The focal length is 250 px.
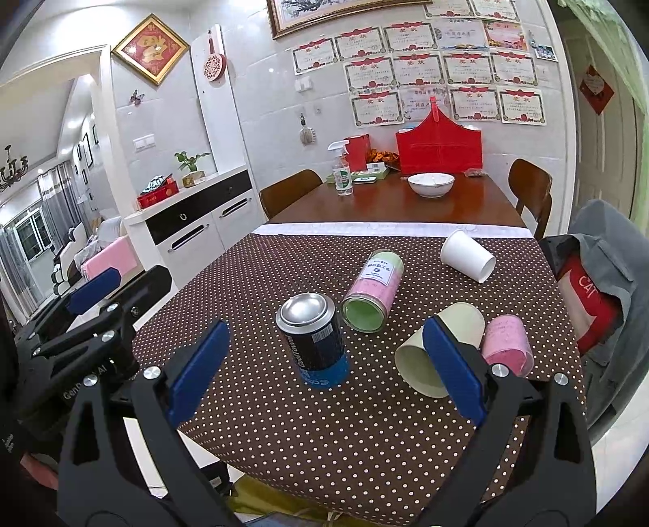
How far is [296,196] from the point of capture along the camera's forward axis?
1169 millimetres

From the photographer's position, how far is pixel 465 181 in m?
0.887

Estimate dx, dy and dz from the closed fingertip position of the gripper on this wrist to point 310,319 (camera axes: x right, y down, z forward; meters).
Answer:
(-0.016, 0.031, 0.110)

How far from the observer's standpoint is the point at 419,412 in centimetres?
22.0

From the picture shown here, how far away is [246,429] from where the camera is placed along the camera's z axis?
0.234 metres

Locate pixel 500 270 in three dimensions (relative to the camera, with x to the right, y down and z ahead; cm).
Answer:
(32.6, 3.9, 38.5)

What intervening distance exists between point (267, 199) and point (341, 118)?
2.270ft

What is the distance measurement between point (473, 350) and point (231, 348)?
0.377m

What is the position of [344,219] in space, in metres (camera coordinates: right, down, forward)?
(0.055, -0.093, 0.752)

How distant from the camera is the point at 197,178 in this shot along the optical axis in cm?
134.4

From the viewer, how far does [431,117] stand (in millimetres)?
939

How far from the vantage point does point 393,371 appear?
27.9 centimetres

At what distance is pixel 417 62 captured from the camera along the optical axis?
0.966 metres

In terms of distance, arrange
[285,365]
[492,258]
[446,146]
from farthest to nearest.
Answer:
[446,146], [492,258], [285,365]

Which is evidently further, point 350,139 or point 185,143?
point 185,143

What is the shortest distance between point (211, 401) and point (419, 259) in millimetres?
447

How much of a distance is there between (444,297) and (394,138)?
1.128 meters

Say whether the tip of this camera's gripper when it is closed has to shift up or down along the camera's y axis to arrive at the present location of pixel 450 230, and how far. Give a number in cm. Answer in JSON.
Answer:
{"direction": "up", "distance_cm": 8.3}

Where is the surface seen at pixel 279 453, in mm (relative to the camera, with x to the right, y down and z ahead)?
(-51, 223, 203)

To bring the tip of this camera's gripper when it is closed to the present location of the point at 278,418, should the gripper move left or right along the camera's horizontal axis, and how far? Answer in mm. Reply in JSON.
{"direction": "left", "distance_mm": 58}

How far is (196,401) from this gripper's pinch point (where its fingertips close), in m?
0.078

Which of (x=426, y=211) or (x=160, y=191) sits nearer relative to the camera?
(x=426, y=211)

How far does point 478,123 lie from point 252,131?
56.30 inches

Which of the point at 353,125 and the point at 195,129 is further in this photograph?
the point at 195,129

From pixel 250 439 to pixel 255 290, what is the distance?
32.0 centimetres

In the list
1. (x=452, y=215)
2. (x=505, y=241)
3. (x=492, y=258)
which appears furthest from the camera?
(x=452, y=215)

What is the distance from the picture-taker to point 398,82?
42.06 inches
